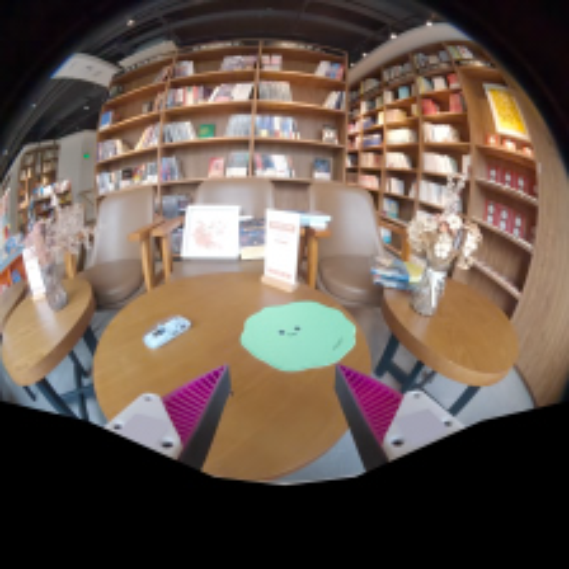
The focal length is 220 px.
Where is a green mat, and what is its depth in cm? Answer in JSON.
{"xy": [298, 334], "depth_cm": 46.4}
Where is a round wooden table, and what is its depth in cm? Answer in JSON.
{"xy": [255, 382], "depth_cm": 34.5}
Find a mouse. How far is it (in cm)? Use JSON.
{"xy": [168, 331], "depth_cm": 41.1}
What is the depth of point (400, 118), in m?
2.099
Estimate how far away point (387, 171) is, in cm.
276.9
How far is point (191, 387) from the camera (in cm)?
11.4
